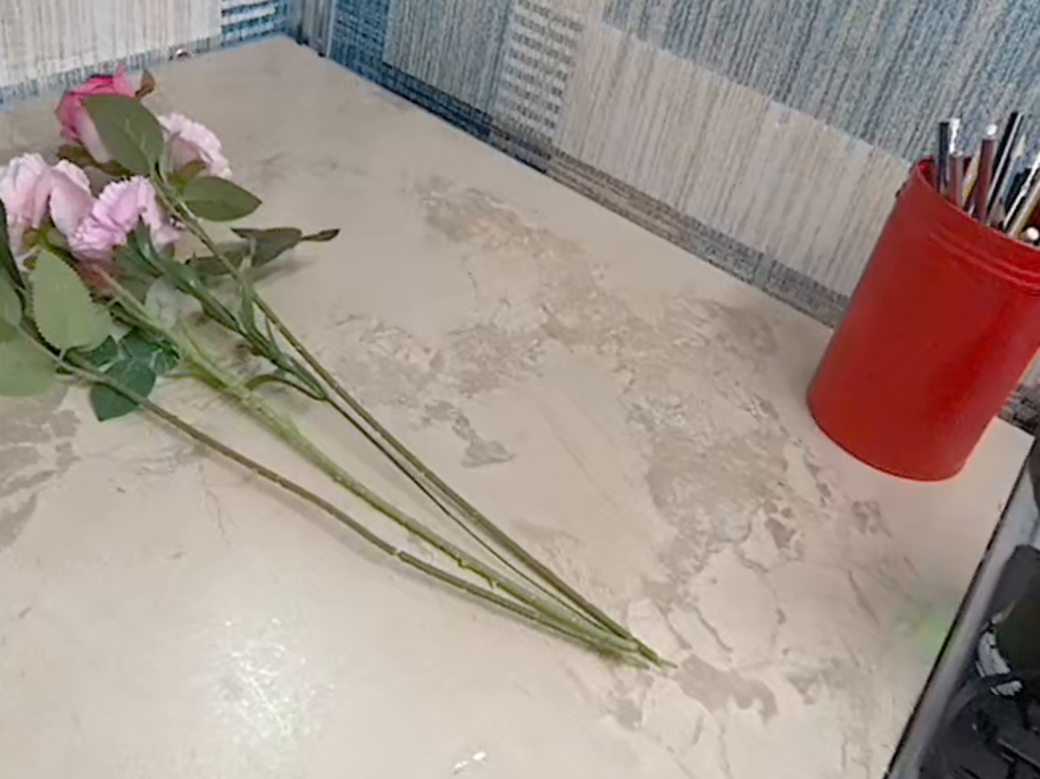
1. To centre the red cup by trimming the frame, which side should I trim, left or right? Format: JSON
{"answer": "left"}
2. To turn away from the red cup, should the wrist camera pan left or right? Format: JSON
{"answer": "left"}
